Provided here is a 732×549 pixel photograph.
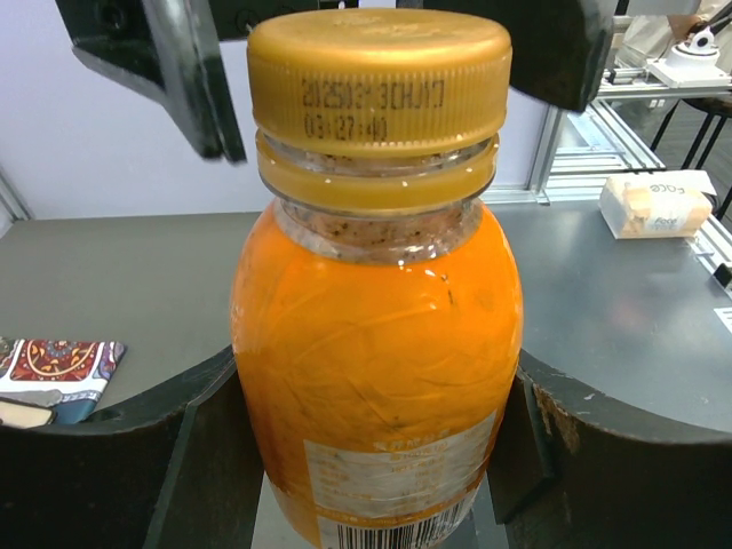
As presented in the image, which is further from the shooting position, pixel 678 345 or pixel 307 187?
pixel 678 345

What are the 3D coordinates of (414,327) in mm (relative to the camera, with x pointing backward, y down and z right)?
(-71, 8, 7)

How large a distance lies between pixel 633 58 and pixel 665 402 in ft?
3.78

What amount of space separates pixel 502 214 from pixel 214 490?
810mm

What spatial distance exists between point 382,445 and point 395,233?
3.9cm

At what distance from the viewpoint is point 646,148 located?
3.266 feet

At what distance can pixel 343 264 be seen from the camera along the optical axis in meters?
0.07

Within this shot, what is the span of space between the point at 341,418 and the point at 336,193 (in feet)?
0.13

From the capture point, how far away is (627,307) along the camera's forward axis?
0.66m

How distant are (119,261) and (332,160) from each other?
815 millimetres

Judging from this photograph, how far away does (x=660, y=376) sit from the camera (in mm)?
576

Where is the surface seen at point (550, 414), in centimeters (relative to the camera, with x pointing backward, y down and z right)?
(-8.2, 2.6, 3.3)

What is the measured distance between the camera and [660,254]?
0.74m

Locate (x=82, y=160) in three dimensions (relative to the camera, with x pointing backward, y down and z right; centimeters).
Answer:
(-80.2, -20.8, -52.4)

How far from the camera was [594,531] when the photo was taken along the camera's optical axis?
0.07 metres

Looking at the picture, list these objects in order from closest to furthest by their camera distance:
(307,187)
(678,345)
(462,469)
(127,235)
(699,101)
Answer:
1. (307,187)
2. (462,469)
3. (678,345)
4. (127,235)
5. (699,101)

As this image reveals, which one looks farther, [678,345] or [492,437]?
[678,345]

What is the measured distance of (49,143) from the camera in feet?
2.56

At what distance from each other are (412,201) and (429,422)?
40 mm

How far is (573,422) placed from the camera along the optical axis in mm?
74

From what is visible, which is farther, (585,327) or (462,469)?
(585,327)

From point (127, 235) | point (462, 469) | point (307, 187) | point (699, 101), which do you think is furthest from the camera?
point (699, 101)

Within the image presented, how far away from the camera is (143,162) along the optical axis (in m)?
0.81
